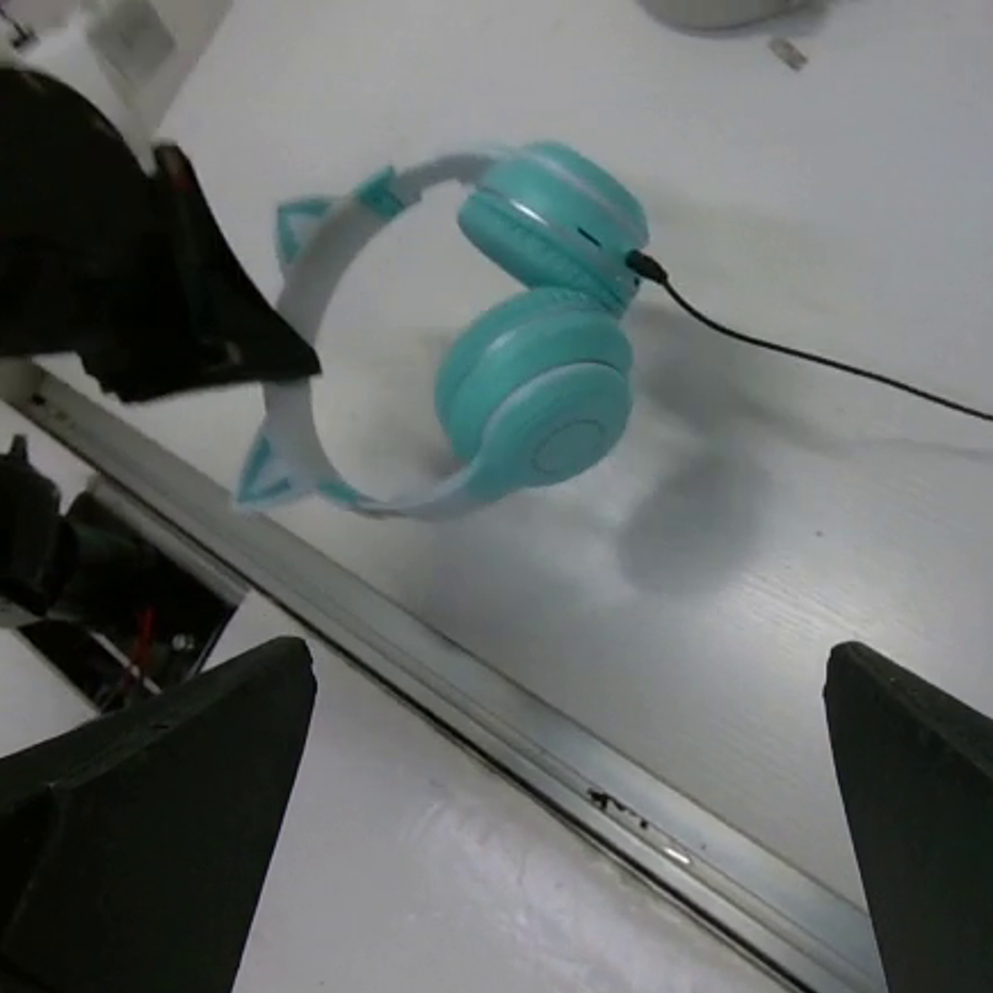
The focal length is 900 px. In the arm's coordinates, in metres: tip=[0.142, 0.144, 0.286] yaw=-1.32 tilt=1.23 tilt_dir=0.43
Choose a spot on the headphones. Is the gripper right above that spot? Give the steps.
Headphones: pixel (537, 377)
Where the gripper would land: (865, 768)
Error right in the image: about -0.081 m
Error up in the image: about 0.133 m
Image right, in the arm's axes = (cos(yaw), sin(yaw)) = (cos(-1.32), sin(-1.32)) = (0.248, -0.969)
Image up, in the arm's axes = (-sin(yaw), cos(yaw)) = (0.969, 0.248)
Move = error right * image right + error up * image up = -0.081 * (0.248, -0.969) + 0.133 * (0.969, 0.248) = (0.109, 0.111) m
Target = tip + move = (0.142, 0.144) + (0.109, 0.111) = (0.251, 0.255) m
Length of the move = sqrt(0.109^2 + 0.111^2) = 0.156 m
Lined up (within 0.02 m)? 0.156 >= 0.02, so no
